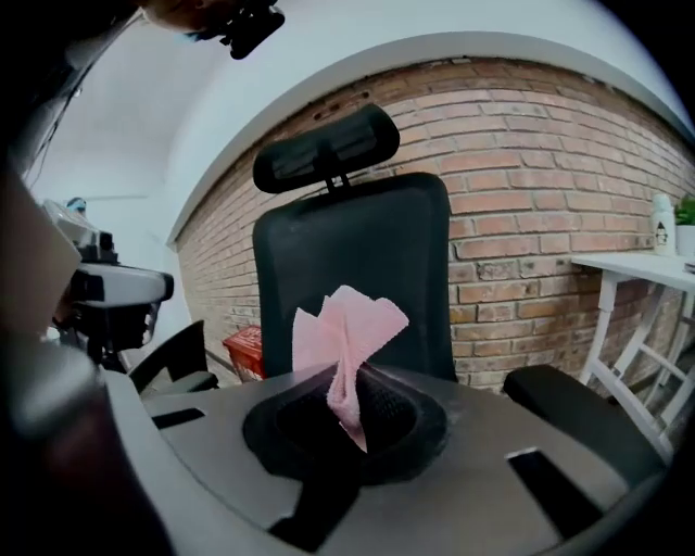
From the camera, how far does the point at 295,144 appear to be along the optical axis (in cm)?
36.7

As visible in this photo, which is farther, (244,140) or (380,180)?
(244,140)

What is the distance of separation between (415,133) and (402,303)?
537 millimetres

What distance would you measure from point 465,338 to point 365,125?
2.153 feet

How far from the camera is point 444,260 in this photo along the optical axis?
346 mm

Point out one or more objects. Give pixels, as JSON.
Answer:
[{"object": "pink cloth", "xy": [345, 346]}]

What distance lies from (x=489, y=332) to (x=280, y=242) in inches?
27.80

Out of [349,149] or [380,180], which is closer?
[349,149]

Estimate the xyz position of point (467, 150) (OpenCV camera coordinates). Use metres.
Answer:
(0.351, -0.380, 0.359)

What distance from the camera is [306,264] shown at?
45.3cm

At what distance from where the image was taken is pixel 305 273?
45.1 centimetres

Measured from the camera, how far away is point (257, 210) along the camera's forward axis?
2.479 feet

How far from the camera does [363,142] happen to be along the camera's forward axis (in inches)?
13.01

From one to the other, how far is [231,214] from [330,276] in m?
0.933

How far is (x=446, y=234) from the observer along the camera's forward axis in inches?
13.76

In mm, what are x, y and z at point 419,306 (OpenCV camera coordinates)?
(155, 70, 352)

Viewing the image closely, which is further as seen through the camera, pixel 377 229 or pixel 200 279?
pixel 200 279

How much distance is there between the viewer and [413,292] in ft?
1.193
